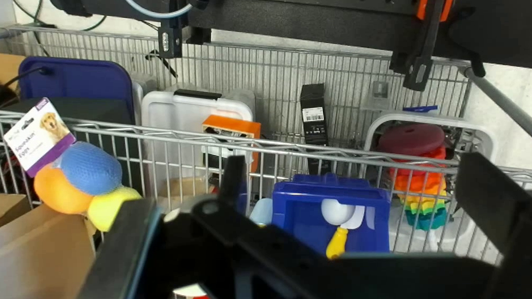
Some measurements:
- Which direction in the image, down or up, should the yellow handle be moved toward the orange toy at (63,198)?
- Up
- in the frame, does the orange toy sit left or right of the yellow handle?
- Left
